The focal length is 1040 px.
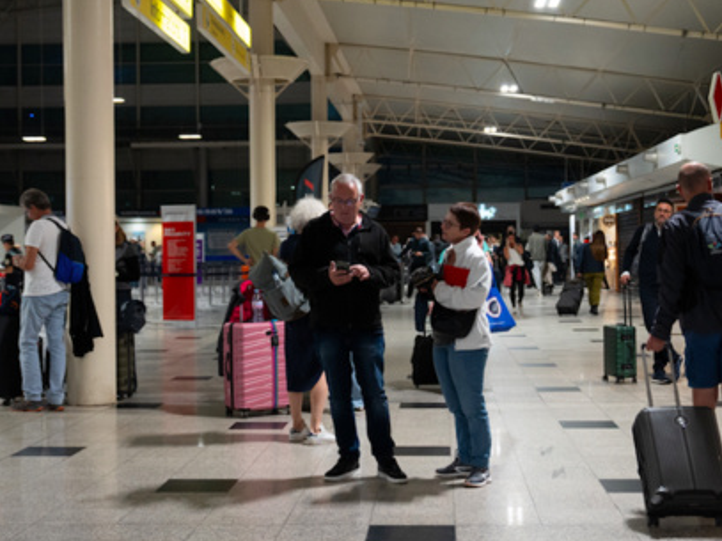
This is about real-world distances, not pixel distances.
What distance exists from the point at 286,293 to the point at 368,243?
112cm

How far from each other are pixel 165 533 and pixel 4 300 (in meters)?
4.39

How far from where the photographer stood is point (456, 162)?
46.0 metres

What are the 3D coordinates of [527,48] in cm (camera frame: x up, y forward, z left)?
(451, 2116, -339)

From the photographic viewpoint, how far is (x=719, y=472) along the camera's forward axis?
4213mm

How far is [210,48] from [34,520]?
1415 inches

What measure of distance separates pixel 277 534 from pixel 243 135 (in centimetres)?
3508

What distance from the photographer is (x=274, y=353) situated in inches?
291

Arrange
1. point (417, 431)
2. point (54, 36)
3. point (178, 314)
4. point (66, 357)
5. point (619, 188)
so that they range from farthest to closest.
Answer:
point (54, 36) → point (619, 188) → point (178, 314) → point (66, 357) → point (417, 431)

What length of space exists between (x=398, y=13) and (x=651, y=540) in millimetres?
16820

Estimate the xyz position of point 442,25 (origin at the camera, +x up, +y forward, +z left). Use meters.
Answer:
(4.74, 20.13, -1.58)

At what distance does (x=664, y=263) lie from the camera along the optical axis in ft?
15.1

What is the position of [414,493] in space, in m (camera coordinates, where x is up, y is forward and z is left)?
(-1.04, 4.86, -0.25)

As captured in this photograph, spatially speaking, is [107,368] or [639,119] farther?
[639,119]

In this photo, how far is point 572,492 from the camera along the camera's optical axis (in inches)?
191

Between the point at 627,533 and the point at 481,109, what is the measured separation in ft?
93.6

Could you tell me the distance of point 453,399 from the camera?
5162mm

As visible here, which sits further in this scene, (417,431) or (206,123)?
(206,123)

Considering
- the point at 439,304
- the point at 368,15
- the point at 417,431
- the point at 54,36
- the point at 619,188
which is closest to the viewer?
the point at 439,304

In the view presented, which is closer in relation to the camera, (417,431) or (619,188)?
(417,431)

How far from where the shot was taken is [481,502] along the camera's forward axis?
467 cm

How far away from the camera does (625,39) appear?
19.5 m

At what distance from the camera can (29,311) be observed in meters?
7.44
